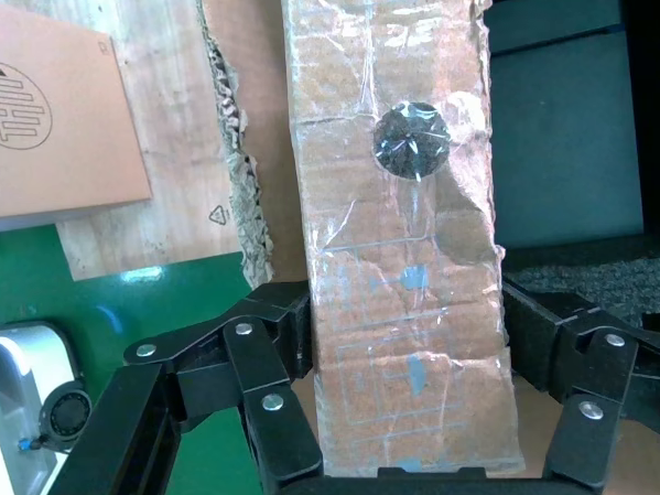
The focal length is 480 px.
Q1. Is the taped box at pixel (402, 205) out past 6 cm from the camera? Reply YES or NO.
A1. YES

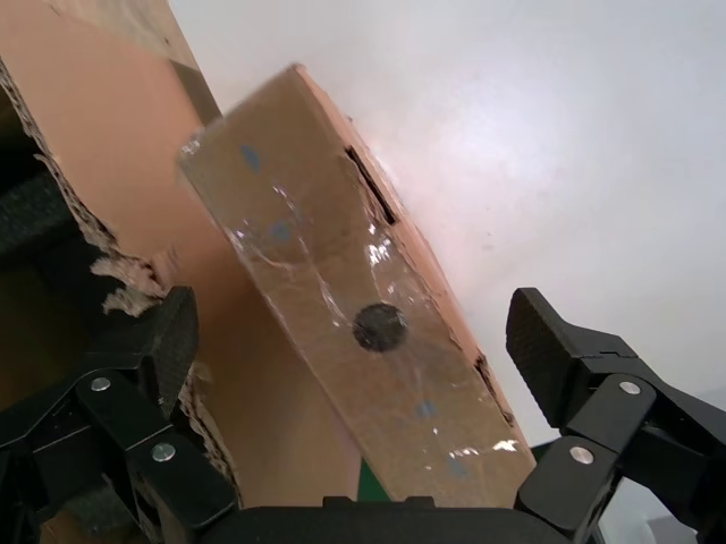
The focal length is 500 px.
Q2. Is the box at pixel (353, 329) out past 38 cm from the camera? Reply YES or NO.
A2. NO

